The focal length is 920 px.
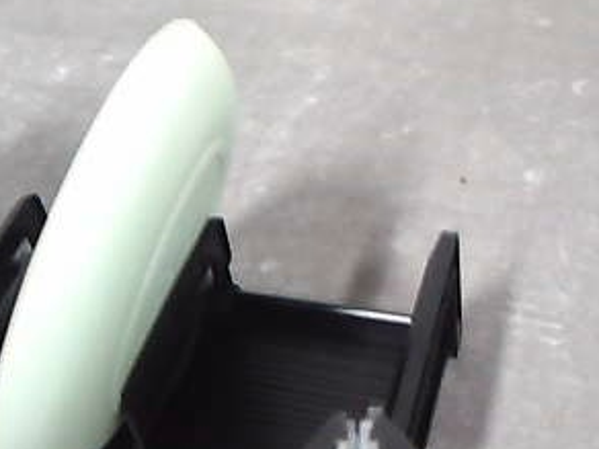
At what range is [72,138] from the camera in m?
0.610

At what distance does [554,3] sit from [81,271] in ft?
1.506

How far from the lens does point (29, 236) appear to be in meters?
0.449

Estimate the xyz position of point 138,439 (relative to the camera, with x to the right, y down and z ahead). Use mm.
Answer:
(-67, 90, 388)

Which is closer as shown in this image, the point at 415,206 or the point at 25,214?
the point at 25,214

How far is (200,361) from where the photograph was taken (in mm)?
449

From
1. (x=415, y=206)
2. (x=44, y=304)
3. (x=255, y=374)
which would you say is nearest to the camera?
(x=44, y=304)

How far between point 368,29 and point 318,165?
138mm

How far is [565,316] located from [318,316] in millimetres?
124

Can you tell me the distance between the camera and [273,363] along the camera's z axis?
0.454 meters

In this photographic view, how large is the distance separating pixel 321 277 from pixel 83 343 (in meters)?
0.213

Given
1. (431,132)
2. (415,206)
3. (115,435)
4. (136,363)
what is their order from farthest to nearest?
(431,132), (415,206), (115,435), (136,363)

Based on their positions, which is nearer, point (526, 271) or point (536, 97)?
point (526, 271)

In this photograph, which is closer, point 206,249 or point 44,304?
point 44,304

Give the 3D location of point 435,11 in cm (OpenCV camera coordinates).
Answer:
(9.6, -15.0, 65.1)

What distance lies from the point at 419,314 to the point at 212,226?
0.359 ft

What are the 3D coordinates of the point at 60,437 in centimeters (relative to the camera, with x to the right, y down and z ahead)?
(-8.4, 7.5, 33.0)

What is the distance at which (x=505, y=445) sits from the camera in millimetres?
411

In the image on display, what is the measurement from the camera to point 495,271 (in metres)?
0.482

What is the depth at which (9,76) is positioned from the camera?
66.6cm

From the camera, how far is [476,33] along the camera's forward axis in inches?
24.69

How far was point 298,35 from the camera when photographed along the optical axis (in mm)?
654

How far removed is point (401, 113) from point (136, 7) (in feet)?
0.788
